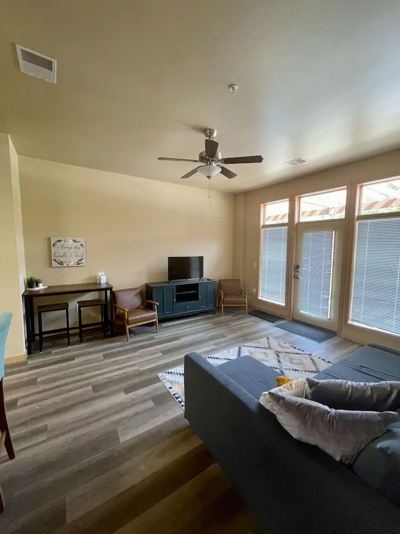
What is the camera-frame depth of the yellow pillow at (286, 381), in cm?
159.0
